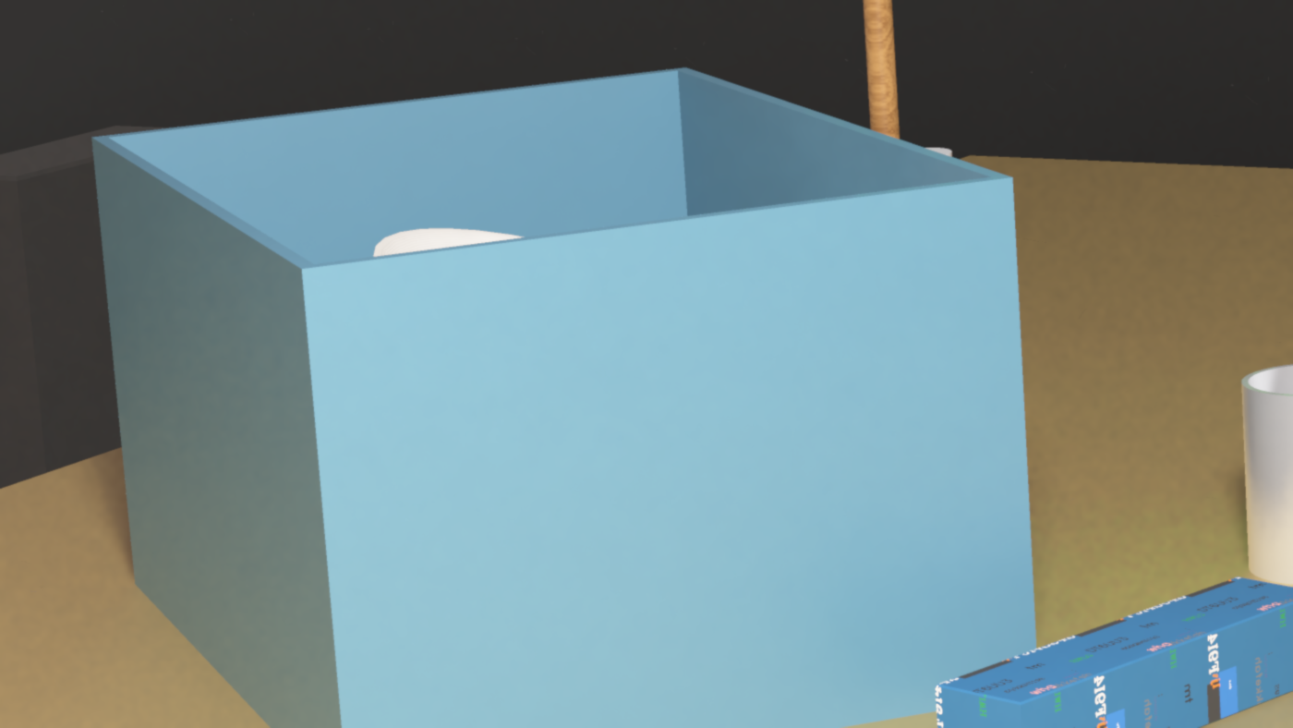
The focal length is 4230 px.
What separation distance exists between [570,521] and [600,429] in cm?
3.9

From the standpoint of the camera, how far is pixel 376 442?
1.66 m

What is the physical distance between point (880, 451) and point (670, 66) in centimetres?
398.1

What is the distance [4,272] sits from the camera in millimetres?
4107

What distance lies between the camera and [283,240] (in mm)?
2039

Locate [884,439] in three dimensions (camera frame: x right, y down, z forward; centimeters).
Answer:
(9.7, 3.1, 172.9)

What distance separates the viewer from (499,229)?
2.07m

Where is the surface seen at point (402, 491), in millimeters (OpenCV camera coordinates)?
(-96, 50, 1665)

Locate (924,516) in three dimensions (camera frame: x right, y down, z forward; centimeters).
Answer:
(11.5, 6.3, 174.1)

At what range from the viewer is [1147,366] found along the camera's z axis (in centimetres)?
237.2

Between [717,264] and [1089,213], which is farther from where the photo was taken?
[1089,213]

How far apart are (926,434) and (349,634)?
0.833 feet

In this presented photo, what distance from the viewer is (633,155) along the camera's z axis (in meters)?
2.09

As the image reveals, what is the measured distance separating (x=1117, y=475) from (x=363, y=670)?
0.58 metres

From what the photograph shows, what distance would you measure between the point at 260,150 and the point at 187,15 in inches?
173.26

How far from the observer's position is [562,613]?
1.70m

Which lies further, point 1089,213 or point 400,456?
point 1089,213

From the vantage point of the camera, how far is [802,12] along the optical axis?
18.041ft

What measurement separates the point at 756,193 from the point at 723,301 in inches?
12.38

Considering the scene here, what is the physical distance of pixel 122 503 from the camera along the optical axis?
2217mm
